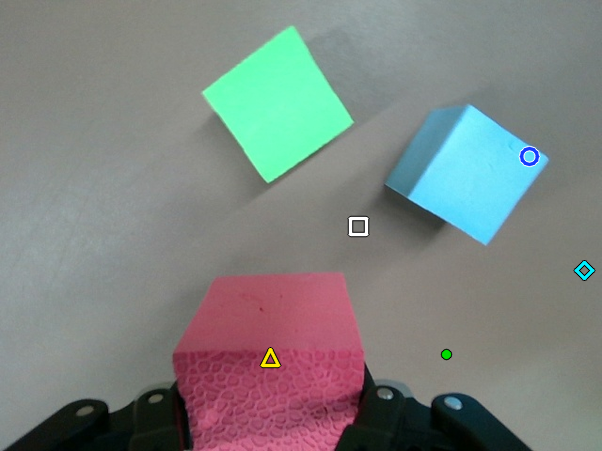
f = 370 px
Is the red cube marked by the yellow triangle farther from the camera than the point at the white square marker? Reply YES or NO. NO
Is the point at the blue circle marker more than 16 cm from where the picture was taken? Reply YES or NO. YES
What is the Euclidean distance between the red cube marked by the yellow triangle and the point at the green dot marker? 25.1 cm
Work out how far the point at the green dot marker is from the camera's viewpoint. 30.7 cm
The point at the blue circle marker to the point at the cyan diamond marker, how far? 14.4 cm
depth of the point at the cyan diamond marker 29.2 cm
